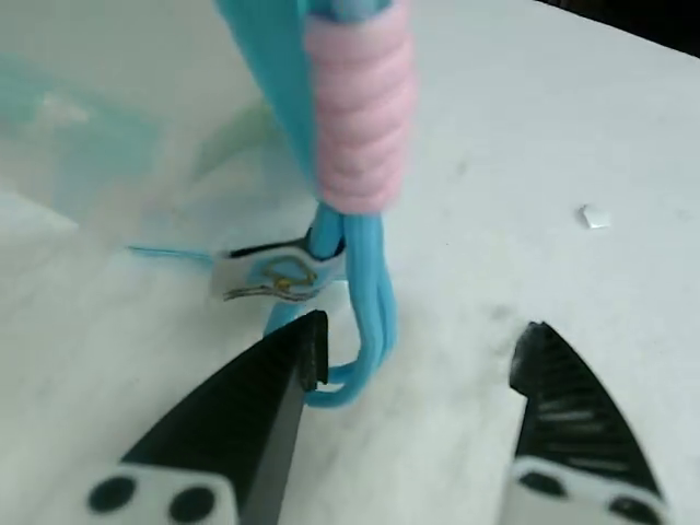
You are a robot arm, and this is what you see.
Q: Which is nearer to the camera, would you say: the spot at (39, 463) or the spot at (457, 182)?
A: The spot at (39, 463)
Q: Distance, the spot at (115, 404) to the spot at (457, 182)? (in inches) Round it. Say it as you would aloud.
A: Eight inches
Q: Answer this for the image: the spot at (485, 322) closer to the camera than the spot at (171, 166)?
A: Yes
